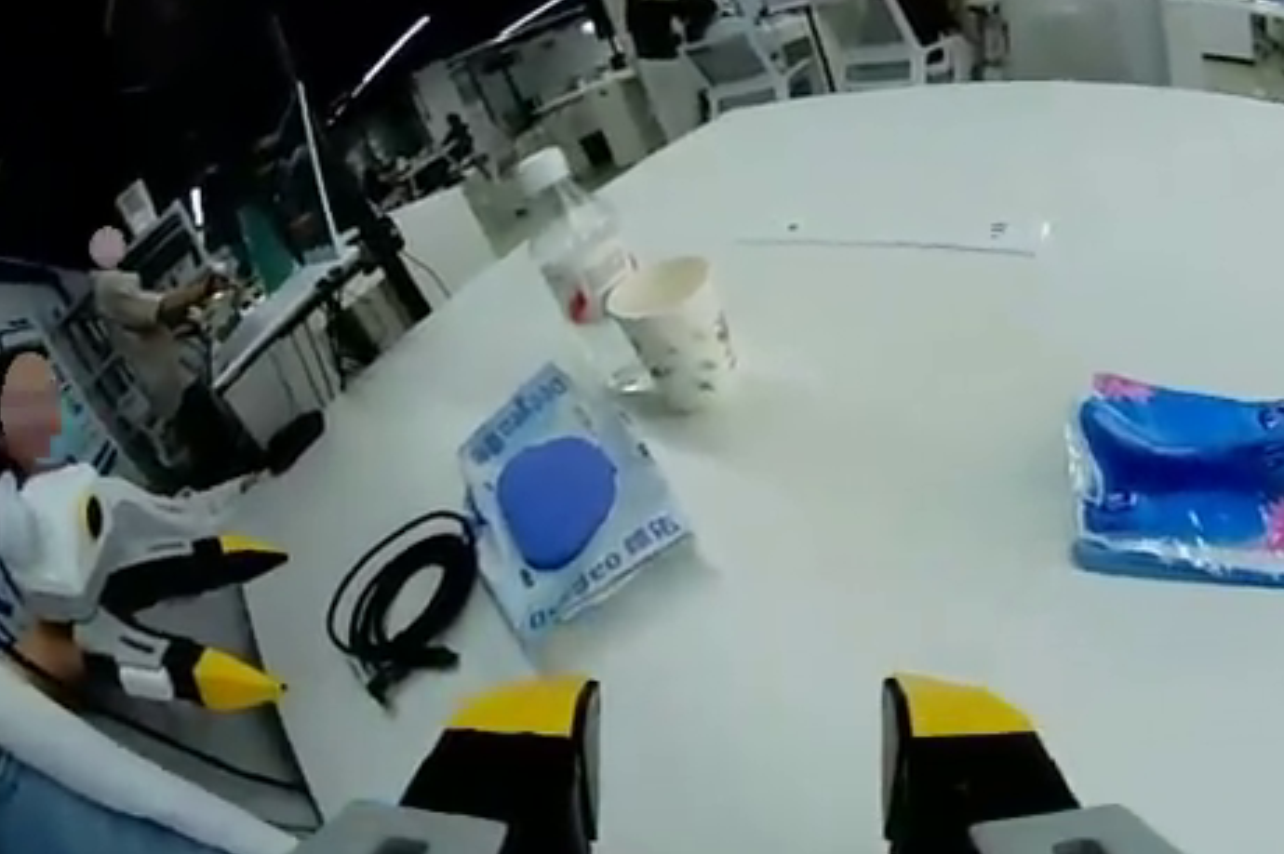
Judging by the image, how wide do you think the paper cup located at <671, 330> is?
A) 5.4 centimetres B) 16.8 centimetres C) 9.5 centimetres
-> A
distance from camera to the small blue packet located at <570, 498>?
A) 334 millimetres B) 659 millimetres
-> A
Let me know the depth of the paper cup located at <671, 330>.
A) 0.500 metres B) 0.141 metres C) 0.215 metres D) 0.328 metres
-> D
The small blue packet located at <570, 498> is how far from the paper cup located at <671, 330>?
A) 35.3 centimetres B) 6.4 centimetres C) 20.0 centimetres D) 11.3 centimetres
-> D
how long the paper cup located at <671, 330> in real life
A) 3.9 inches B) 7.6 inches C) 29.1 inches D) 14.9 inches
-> A
